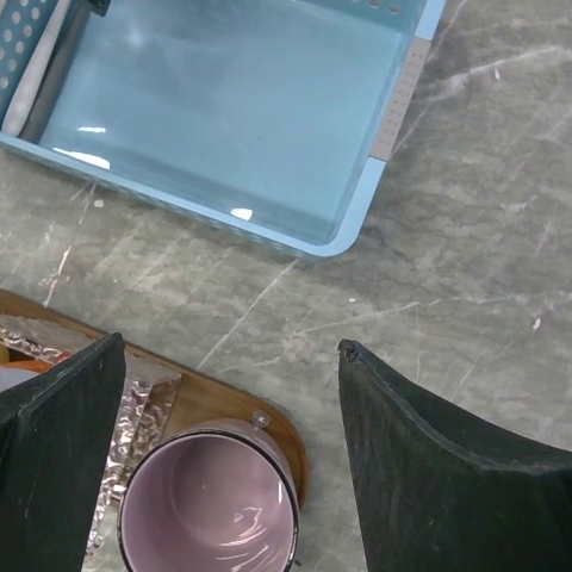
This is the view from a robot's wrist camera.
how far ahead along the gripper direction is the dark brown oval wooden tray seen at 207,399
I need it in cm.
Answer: About 8.0 centimeters
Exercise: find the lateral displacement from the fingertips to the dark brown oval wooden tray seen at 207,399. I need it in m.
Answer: Left: 0.021 meters
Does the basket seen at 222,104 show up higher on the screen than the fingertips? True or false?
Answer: True
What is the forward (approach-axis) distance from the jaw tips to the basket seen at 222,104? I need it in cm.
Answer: About 27.6 centimeters
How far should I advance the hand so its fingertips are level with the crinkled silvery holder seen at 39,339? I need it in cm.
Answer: About 7.3 centimeters
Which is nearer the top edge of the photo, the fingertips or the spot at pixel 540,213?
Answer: The spot at pixel 540,213
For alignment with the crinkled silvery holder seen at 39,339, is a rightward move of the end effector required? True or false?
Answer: False
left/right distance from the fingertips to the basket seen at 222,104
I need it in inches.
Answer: Left: 0.6 inches
